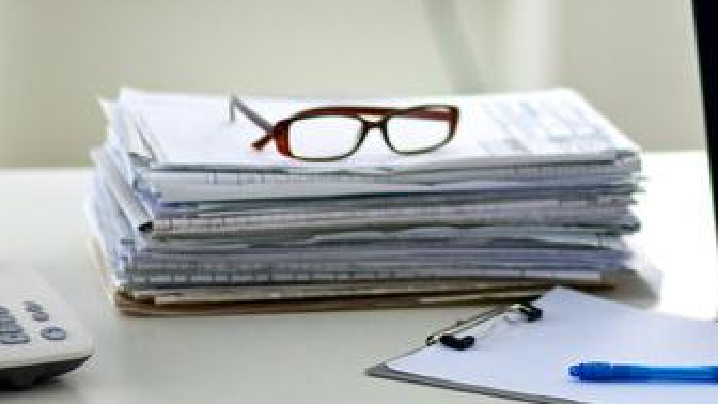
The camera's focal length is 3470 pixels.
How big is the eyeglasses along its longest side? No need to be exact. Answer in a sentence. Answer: That's around 15 cm.
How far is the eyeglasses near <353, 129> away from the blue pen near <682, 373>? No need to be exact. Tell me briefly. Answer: Approximately 36 cm.
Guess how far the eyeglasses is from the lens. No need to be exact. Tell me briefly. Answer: Close to 228 cm.
